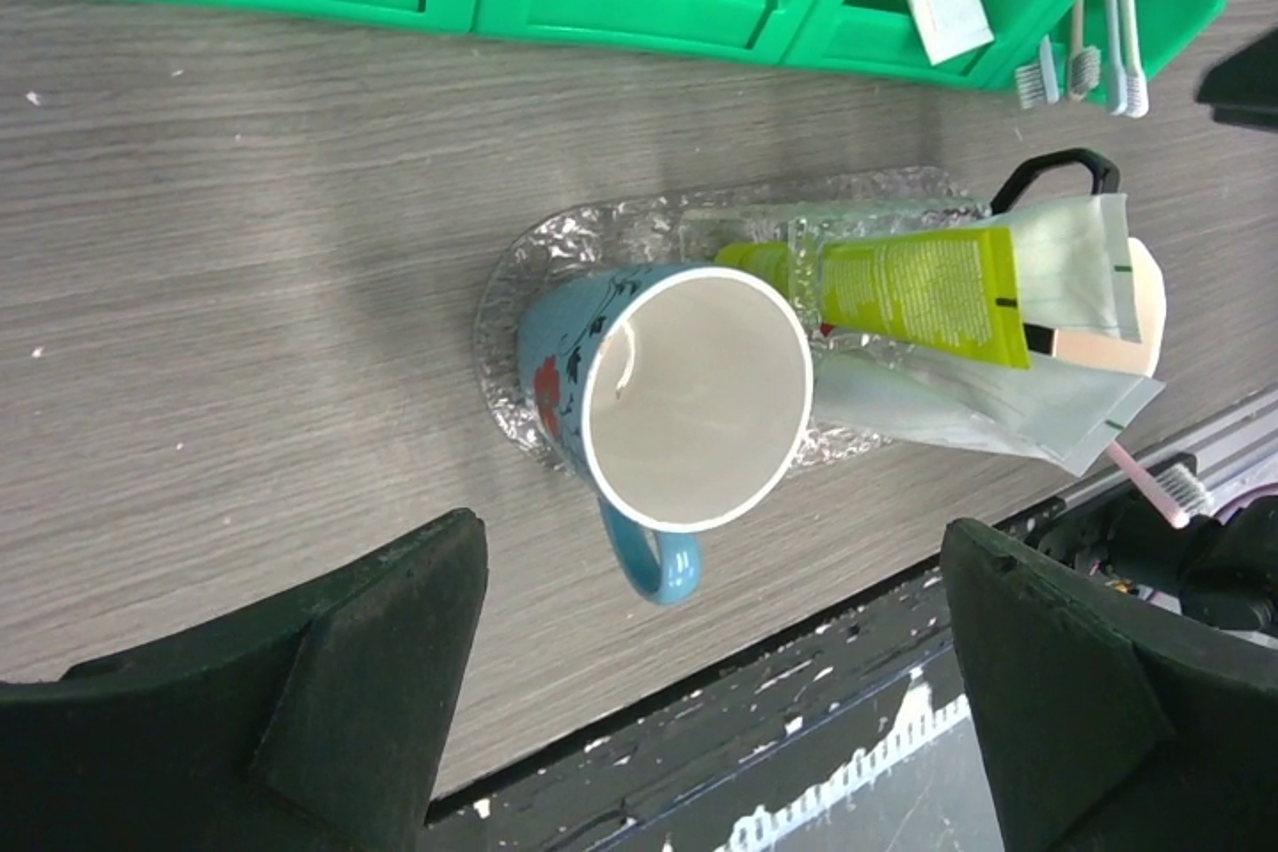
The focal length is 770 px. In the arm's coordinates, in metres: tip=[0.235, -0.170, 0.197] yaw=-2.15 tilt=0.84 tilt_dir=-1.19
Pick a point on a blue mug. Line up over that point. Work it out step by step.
Blue mug: pixel (664, 362)
Spot straight below the gripper: (547, 436)
Offset right in the image ~ 0.072 m
Offset up in the image ~ 0.010 m
Image right, in the arm's axes = (cos(yaw), sin(yaw)) = (cos(-2.15), sin(-2.15)) = (-0.547, -0.837)
Image up, in the arm's axes = (-sin(yaw), cos(yaw)) = (0.837, -0.547)
Move = offset right * image right + offset up * image up = 0.072 * (-0.547, -0.837) + 0.010 * (0.837, -0.547) = (-0.031, -0.066) m
Target = tip + move = (0.235, -0.170) + (-0.031, -0.066) = (0.204, -0.236) m
Distance to move = sqrt((-0.031)**2 + (-0.066)**2) = 0.073 m
Lined up to begin with (within 0.02 m)? 0.073 >= 0.02, so no
